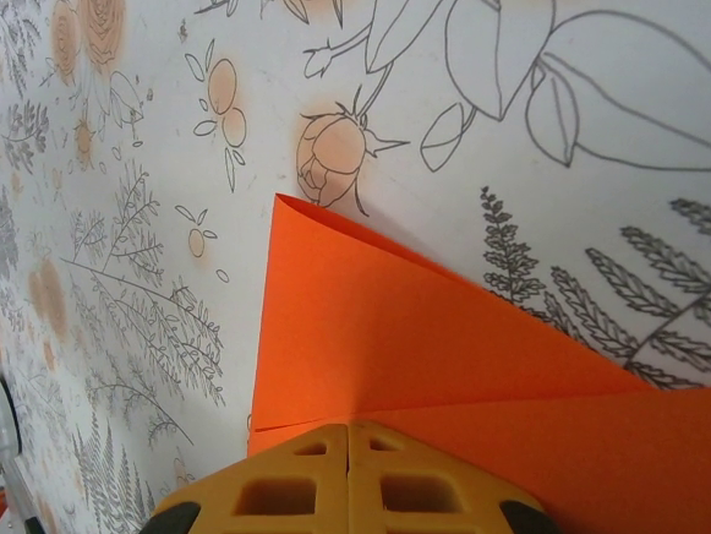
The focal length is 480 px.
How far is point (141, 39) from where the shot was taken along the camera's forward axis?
5.28 inches

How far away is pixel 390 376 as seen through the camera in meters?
0.082

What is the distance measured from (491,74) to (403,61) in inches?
0.60

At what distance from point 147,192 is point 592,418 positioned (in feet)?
0.443

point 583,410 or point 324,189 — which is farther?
point 324,189

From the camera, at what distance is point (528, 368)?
0.213 feet

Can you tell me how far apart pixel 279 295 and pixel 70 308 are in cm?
19.0

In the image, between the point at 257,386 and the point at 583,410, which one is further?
the point at 257,386

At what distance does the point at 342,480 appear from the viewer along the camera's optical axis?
6.9cm

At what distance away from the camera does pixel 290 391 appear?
102 mm

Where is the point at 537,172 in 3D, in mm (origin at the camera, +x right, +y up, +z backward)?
(23, 12, -62)

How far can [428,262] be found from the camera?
0.075 meters

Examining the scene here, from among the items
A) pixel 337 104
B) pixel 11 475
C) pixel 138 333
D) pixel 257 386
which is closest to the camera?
pixel 337 104

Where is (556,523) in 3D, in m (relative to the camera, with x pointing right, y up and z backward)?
(0.027, -0.034, -0.064)

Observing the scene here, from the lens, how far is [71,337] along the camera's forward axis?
0.807 ft

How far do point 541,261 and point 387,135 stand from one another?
3.2 cm

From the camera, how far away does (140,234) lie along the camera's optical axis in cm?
15.8

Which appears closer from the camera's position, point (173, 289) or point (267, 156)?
point (267, 156)

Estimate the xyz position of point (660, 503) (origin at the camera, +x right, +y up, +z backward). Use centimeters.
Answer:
(3.5, -2.7, -5.5)

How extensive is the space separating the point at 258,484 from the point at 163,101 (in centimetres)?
10.5

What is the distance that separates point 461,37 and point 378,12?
1.6 centimetres

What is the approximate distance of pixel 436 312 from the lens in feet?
0.241

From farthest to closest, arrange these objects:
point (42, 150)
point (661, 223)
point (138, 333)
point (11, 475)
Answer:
point (11, 475), point (42, 150), point (138, 333), point (661, 223)
